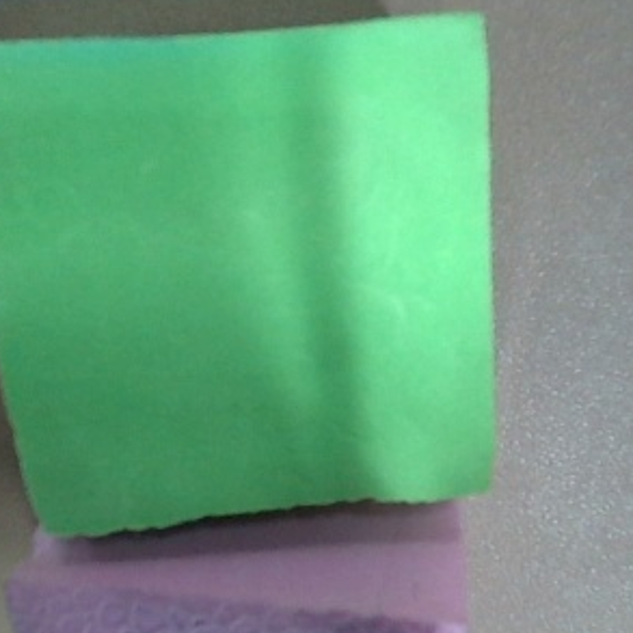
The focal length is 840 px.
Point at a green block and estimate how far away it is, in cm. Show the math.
Location: (225, 230)
Edges: (202, 36), (231, 513)
Apparent size = √((231 - 202)² + (513 - 36)²) = 478 px
Physical size ≈ 5.7 cm
Depth = focal length × physical size / apparent size = 840 × 5.7 / 478 = 10.0 cm
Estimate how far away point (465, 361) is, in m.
0.101
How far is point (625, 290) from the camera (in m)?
0.162
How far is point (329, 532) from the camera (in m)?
0.123
